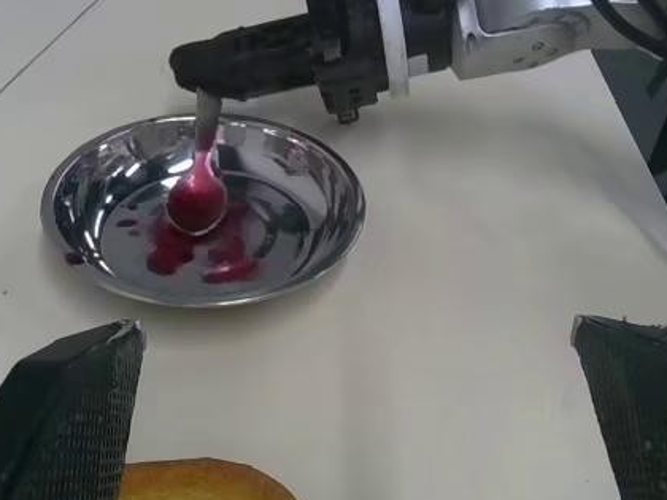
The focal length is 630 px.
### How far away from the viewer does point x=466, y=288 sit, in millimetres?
Looks like 284 mm.

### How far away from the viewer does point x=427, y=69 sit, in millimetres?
Looks like 328 mm.

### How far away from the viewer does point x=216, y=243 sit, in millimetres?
Looks like 286 mm.

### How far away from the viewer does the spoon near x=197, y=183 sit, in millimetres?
Looks like 286 mm.

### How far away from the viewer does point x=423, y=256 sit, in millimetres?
Looks like 297 mm.

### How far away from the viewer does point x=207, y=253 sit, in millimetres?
Looks like 281 mm.

